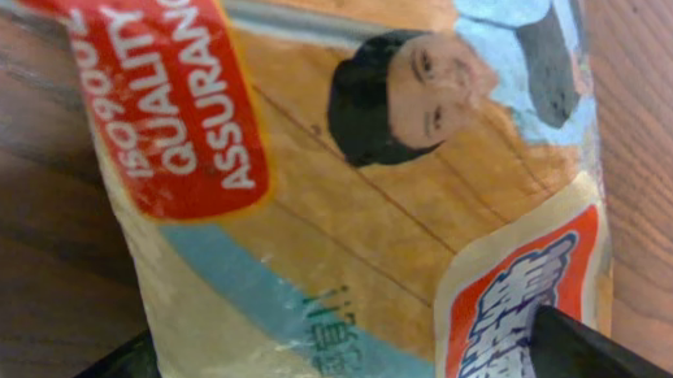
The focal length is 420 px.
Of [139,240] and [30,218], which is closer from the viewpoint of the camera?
[139,240]

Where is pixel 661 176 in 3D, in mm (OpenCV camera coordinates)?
(158, -6, 201)

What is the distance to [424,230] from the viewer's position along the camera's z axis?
6.6cm

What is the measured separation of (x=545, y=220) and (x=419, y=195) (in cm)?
2.8

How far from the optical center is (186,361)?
67 mm

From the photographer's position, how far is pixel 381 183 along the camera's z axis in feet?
0.206

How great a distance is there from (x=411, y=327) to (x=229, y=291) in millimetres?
30

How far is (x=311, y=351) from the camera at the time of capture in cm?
6.6

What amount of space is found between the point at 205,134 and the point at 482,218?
1.79 inches

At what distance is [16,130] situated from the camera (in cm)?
7.7

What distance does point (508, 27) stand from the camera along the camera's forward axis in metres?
0.068

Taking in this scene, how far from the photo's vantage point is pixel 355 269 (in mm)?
64

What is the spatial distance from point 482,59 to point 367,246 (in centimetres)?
3.4

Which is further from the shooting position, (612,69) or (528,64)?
(612,69)

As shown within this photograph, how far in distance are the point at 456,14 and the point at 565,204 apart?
0.040 meters

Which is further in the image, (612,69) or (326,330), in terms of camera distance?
(612,69)

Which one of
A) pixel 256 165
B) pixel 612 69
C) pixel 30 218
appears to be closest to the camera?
pixel 256 165

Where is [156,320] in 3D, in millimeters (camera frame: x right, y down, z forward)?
(-28, 21, 66)

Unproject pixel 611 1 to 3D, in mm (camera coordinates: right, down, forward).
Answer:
(102, -69, 155)

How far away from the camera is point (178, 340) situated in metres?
0.066

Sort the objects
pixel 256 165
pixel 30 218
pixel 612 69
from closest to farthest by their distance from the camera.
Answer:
1. pixel 256 165
2. pixel 30 218
3. pixel 612 69

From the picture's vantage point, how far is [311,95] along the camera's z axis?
57 millimetres
